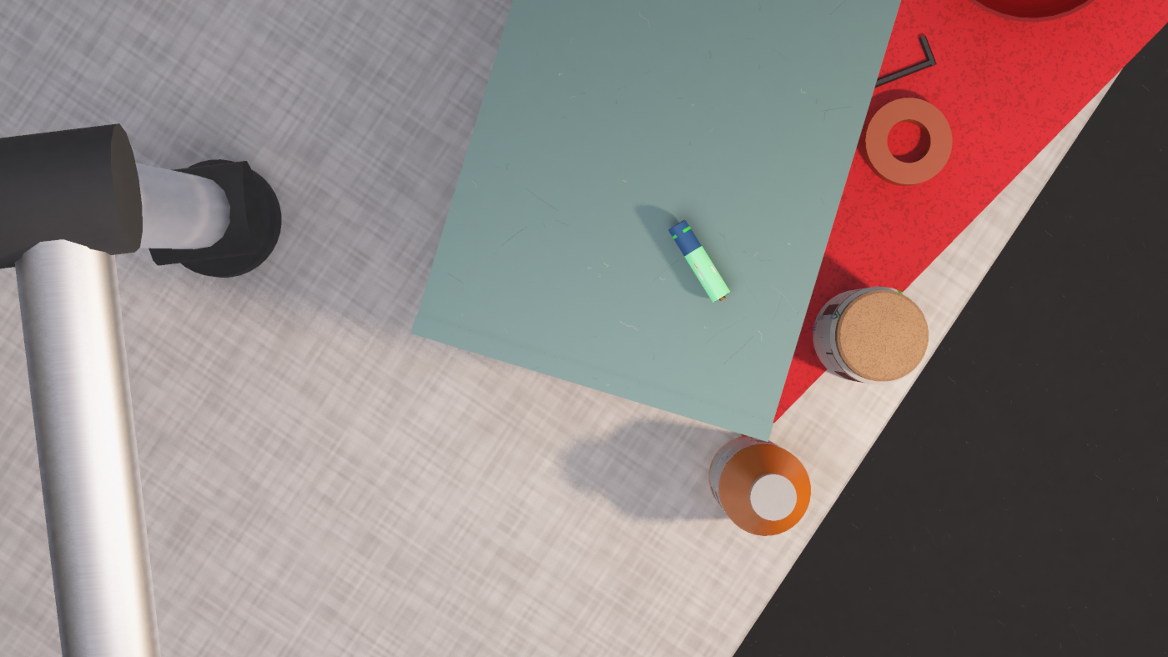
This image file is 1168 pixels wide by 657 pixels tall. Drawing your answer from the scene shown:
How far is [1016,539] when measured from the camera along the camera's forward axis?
8.028 feet

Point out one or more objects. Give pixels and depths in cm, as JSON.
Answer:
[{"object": "hex key", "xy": [913, 67], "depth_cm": 155.8}]

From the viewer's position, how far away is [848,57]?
1.089m

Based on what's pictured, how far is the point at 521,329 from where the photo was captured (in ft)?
3.573

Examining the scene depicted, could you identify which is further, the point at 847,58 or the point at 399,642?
the point at 399,642

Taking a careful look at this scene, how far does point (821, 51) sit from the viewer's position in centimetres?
108.9

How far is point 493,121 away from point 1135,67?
1.535 metres

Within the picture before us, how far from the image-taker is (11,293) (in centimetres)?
156.4

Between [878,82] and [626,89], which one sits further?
[878,82]

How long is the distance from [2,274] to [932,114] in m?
0.696

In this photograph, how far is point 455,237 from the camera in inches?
42.87

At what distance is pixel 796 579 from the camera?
2447 mm

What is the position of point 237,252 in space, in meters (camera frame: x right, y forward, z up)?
(-0.240, 1.462, 0.053)

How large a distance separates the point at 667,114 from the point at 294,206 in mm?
541

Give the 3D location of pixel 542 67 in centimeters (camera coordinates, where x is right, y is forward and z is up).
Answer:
(-2.1, 108.9, 13.5)

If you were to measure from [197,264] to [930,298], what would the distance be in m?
0.539

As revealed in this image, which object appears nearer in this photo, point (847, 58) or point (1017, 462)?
point (847, 58)

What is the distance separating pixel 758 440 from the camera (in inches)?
58.62
